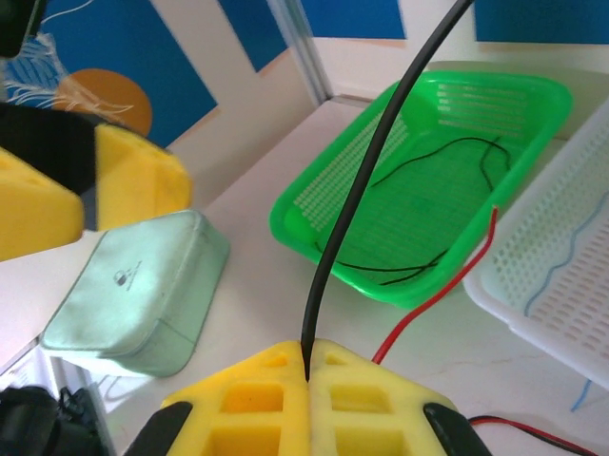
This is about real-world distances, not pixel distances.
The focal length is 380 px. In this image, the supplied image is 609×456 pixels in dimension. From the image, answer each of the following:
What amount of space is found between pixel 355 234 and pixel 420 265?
115 mm

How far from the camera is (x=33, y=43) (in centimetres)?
55.5

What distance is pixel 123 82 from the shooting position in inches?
25.43

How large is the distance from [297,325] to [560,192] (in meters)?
0.343

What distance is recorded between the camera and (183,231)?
589mm

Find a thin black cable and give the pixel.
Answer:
(460, 140)

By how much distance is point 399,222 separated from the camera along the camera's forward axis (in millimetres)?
540

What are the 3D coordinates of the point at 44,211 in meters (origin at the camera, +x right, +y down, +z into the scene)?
(-0.077, -0.005, 0.111)

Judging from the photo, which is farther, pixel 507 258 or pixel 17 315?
pixel 17 315

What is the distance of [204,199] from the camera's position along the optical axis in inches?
32.55

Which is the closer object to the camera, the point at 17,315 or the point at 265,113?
the point at 17,315

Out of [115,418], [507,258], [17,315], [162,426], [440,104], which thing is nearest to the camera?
[162,426]

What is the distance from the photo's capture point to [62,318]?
57.0 cm

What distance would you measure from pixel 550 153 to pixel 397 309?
12.11 inches

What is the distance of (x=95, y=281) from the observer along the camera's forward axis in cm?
60.4

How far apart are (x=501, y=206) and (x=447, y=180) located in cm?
13.1

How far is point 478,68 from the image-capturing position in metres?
0.569

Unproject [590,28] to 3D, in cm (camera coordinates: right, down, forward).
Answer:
(33.3, -23.0, 42.9)
